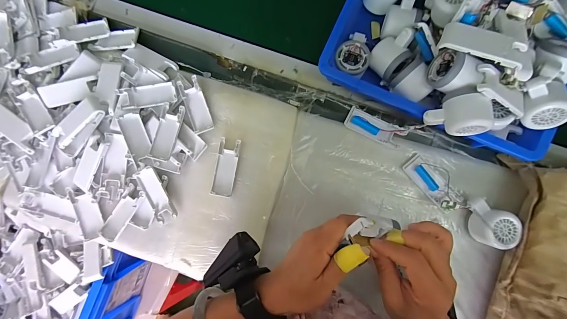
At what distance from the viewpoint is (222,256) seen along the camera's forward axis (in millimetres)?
319

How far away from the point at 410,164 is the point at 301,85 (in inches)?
9.50

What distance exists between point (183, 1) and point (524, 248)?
0.751 metres

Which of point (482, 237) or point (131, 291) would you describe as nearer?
point (482, 237)

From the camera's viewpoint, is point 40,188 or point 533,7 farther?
point 40,188

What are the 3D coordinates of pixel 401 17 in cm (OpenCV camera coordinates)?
(19.6, -23.4, 46.5)

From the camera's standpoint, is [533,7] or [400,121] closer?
[533,7]

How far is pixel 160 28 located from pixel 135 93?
0.476 feet

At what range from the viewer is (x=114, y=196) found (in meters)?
0.513

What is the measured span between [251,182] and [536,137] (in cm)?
45.5

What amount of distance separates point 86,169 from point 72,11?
1.010 ft

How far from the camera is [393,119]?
1.650ft

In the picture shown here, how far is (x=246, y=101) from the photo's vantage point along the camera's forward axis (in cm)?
52.4

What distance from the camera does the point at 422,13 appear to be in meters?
0.461

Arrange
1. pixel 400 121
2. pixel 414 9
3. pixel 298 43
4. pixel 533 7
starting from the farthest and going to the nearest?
pixel 298 43, pixel 400 121, pixel 414 9, pixel 533 7

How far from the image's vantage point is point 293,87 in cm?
52.3

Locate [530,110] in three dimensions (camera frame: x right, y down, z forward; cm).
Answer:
(34.8, -6.9, 39.5)

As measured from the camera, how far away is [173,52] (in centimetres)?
53.9

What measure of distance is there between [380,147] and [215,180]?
0.299m

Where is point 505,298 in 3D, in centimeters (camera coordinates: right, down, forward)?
(33.6, 21.1, 42.5)

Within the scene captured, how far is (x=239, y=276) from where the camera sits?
300 millimetres

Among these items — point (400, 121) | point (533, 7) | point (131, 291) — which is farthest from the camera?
point (131, 291)

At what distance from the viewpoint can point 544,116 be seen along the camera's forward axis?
15.55 inches
